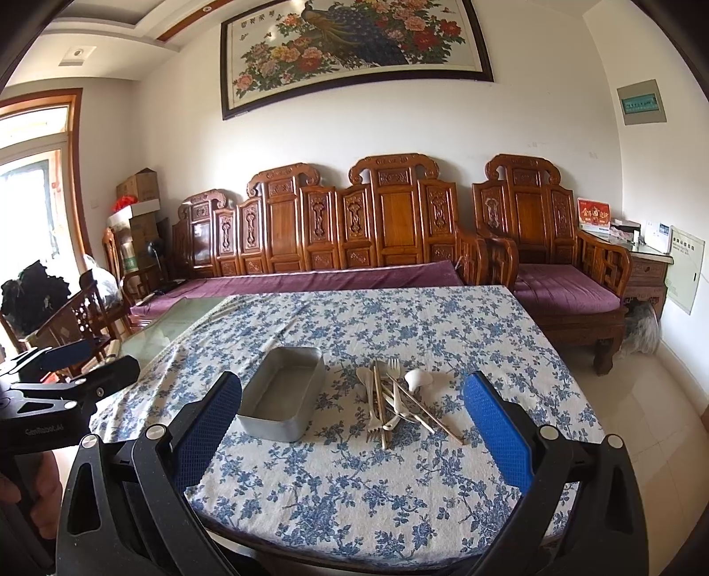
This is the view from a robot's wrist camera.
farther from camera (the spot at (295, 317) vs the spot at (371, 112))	The spot at (371, 112).
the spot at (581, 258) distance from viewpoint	1.19 m.
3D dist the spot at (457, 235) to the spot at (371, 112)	0.89 m.
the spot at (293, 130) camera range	1.46 m.
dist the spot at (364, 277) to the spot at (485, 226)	0.75 m.
